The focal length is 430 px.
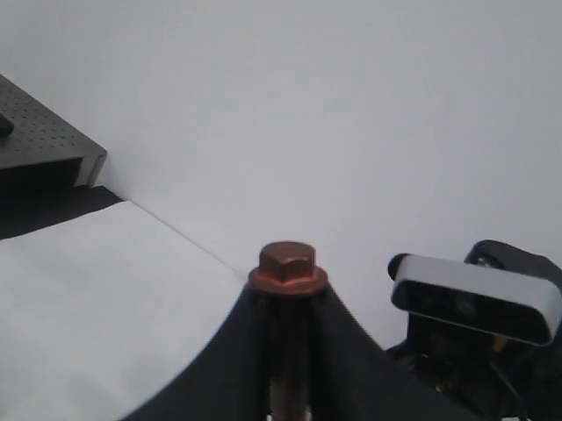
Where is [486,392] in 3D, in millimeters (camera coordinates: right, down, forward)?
(115, 108, 236)

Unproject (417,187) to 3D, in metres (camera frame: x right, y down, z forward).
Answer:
(0.235, -0.013, 0.711)

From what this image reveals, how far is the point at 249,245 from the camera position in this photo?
32.76 inches

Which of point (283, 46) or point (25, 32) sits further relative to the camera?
point (25, 32)

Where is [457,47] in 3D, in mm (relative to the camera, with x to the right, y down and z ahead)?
(275, -221, 651)

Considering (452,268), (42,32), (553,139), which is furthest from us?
(42,32)

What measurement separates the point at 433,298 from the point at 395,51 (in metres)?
0.546

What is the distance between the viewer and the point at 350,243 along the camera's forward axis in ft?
2.517

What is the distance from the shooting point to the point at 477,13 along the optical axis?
63.3cm

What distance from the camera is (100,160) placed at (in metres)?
0.894

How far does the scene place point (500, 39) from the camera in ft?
2.069

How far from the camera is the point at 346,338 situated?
0.276ft

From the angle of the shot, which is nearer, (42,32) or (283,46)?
(283,46)

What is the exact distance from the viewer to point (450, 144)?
0.682 metres

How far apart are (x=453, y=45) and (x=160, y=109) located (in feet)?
1.728

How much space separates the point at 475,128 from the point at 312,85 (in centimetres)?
26.7

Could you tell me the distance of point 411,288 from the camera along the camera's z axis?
0.225m

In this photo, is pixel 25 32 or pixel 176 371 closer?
pixel 176 371

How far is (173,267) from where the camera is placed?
77.7 cm

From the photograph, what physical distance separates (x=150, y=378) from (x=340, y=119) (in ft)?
1.591

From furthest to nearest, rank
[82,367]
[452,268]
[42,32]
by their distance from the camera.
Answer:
1. [42,32]
2. [82,367]
3. [452,268]

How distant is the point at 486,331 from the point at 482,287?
0.090ft
